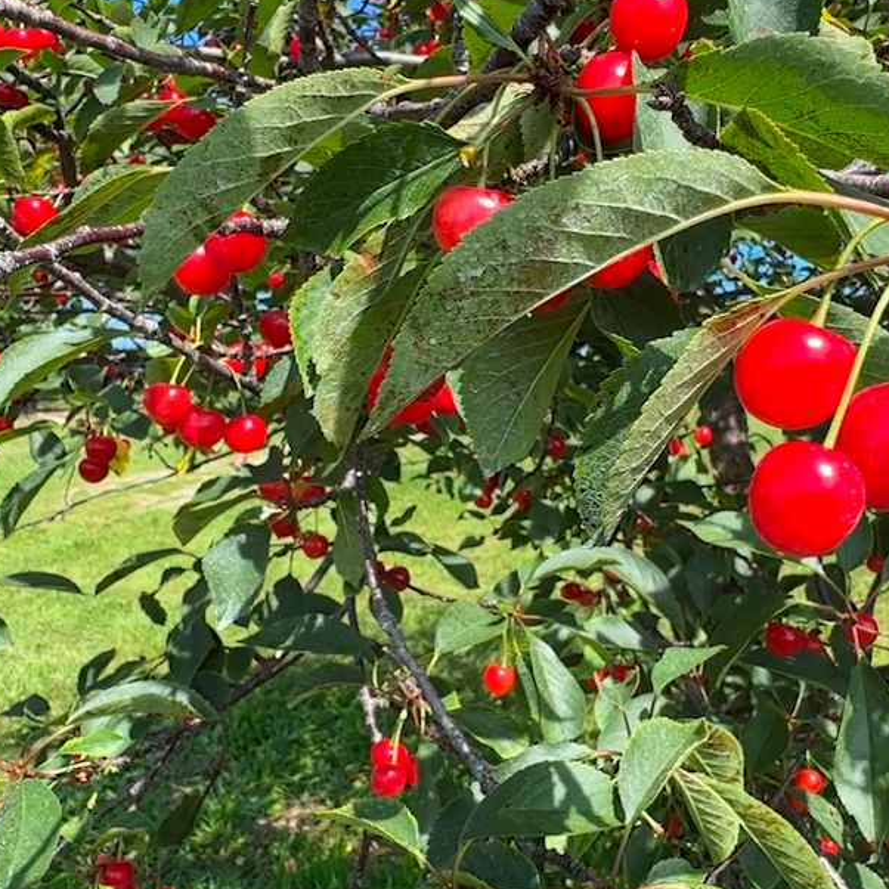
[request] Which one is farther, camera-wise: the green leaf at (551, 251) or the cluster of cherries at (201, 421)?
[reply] the cluster of cherries
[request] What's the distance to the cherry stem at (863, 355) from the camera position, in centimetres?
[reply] about 14.6 cm
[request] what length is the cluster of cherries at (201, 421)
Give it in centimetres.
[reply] about 4.4 cm
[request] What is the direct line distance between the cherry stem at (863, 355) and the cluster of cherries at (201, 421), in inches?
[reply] about 11.6 in
